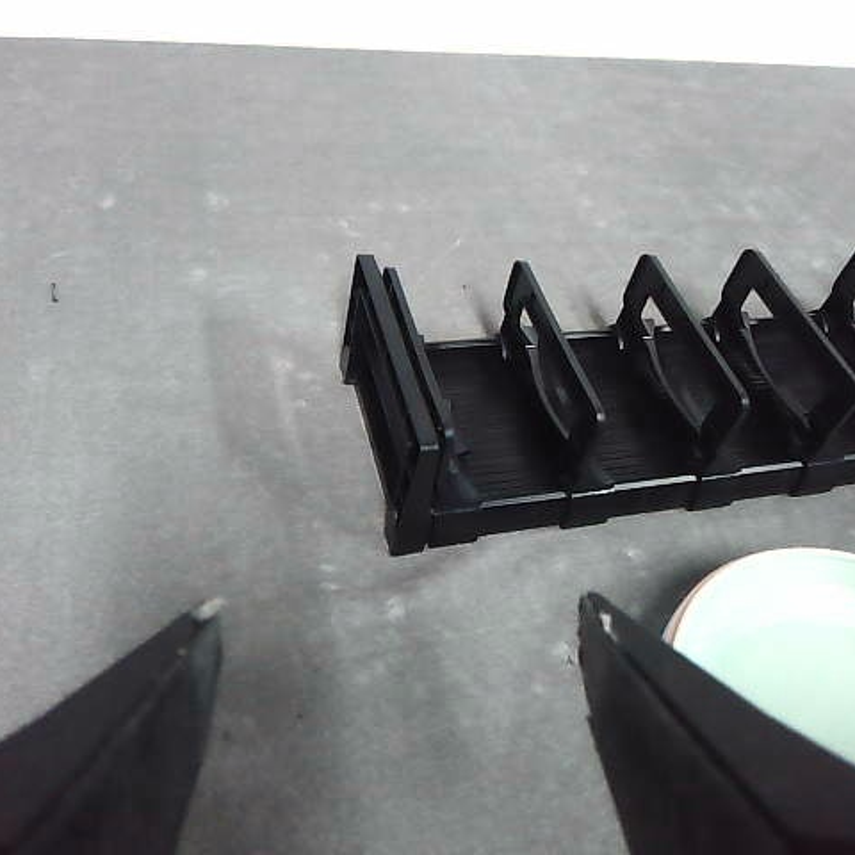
The green plate @ [838, 642], as compared with the black dish rack @ [533, 426], is found further to the right in the image.
Considering only the image's vertical axis, the way the green plate @ [838, 642] lies from the black dish rack @ [533, 426] is down.
